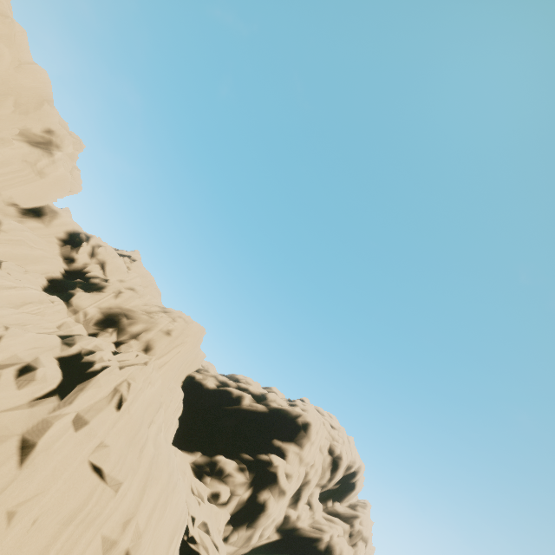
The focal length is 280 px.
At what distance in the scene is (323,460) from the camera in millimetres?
32469

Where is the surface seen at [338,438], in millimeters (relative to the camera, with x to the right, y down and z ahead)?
(7787, 20488, 35344)

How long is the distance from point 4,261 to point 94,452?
52.2 feet

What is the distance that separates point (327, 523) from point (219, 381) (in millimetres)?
19543

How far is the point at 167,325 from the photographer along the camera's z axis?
2427cm

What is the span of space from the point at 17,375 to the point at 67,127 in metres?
39.2

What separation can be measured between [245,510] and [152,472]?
15.5m

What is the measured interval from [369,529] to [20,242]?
1883 inches

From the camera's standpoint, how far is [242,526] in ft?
79.3

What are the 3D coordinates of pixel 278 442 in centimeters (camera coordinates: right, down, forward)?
(13, 1700, 2856)

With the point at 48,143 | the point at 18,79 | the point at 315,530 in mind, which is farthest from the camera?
the point at 315,530

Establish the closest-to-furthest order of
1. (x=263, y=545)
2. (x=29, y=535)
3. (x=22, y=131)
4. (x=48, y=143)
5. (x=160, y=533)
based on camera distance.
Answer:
1. (x=29, y=535)
2. (x=160, y=533)
3. (x=22, y=131)
4. (x=48, y=143)
5. (x=263, y=545)

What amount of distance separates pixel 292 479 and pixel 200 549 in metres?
12.0

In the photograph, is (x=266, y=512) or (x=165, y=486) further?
(x=266, y=512)

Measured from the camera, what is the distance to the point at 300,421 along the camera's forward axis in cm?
3066

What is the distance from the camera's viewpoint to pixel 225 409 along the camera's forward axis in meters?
29.5

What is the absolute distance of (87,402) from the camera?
1294 cm

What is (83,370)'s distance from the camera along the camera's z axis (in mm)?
14695

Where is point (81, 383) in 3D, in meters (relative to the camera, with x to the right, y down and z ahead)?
(-9.65, 5.22, 13.63)

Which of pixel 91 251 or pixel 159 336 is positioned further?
pixel 91 251

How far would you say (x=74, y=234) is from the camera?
102 feet

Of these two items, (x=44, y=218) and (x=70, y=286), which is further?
(x=44, y=218)

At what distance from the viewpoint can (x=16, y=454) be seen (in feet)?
31.6
